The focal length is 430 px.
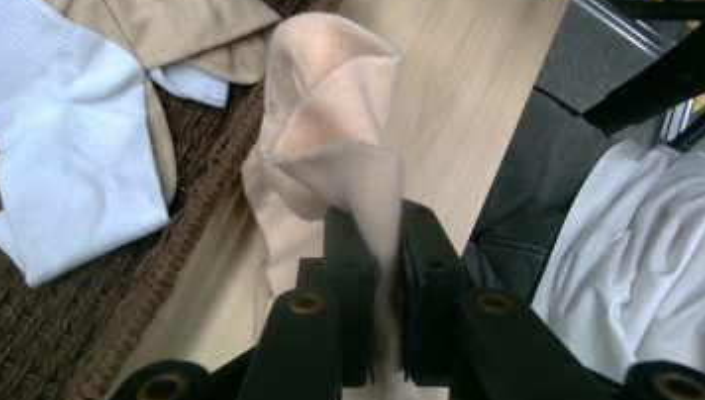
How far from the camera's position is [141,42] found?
24.8 centimetres

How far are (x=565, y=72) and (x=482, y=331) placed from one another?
4.353 feet

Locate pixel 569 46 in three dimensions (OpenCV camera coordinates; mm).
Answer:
(600, -425, 1218)

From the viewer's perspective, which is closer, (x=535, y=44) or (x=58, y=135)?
(x=58, y=135)

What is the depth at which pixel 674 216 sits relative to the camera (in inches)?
14.33

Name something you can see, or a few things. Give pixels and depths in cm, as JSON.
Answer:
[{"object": "white sock", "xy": [54, 127], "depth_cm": 22.8}, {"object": "tan sock", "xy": [153, 8], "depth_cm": 25.1}]

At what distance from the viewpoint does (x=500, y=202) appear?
1.396 feet

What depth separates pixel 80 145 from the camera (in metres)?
0.23

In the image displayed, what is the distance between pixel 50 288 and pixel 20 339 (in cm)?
3.1

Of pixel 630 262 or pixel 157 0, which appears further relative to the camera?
pixel 630 262

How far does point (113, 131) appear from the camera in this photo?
23.9 cm

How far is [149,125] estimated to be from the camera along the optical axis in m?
0.25

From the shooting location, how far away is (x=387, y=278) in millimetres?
88

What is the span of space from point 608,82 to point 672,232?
42.40 inches

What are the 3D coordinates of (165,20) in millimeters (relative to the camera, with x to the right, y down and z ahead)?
(-111, -106, 250)

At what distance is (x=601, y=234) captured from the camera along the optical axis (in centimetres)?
38.8

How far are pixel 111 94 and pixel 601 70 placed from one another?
1346 millimetres

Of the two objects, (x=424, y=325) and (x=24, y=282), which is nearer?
(x=424, y=325)
